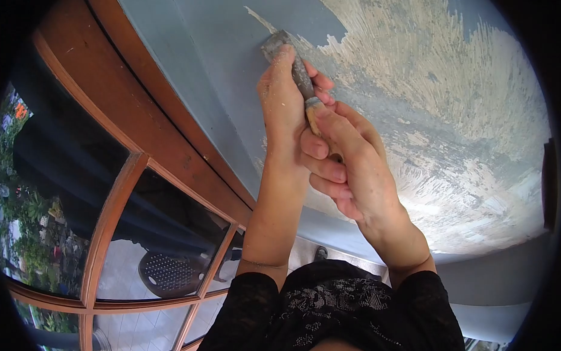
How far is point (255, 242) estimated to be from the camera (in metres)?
0.247

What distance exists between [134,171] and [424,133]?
1.286 feet

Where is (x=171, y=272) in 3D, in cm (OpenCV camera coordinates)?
(-77.6, 68.5, 102.2)

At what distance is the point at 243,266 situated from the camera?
10.31 inches

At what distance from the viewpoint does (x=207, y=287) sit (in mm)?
461

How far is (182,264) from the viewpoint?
115.8cm

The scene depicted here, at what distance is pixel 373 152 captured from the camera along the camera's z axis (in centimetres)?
12.1

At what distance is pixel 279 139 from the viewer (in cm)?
17.3

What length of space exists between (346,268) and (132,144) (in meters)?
0.482

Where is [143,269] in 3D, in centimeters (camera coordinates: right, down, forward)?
(-92.2, 62.0, 86.8)

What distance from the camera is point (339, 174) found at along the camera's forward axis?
5.57 inches

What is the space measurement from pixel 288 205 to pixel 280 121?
10.1cm

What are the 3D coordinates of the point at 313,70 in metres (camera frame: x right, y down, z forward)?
(0.032, -0.100, 0.155)

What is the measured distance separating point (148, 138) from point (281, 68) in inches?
7.51

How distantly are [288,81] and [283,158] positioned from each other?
2.92 inches

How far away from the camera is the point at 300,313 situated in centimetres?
19.9

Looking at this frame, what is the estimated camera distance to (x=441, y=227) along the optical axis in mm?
353
